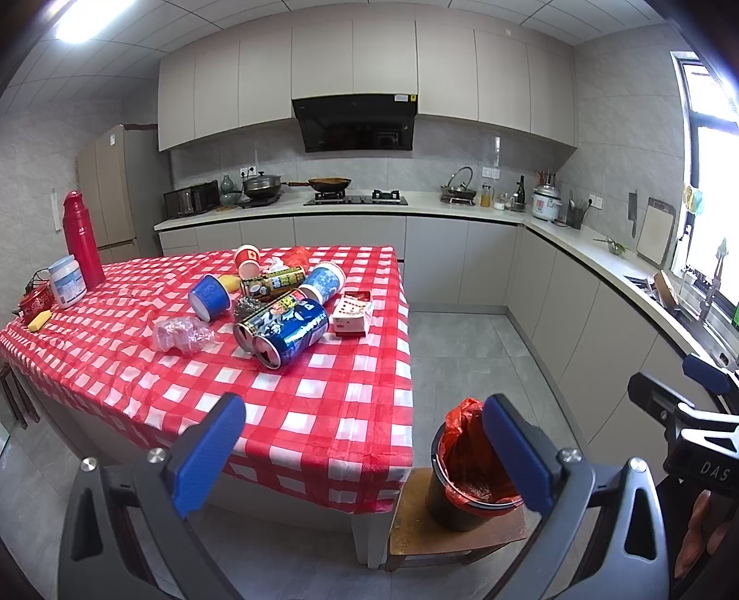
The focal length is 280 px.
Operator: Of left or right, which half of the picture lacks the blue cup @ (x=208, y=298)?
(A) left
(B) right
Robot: (B) right
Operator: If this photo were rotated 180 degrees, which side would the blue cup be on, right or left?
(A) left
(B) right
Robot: (B) right
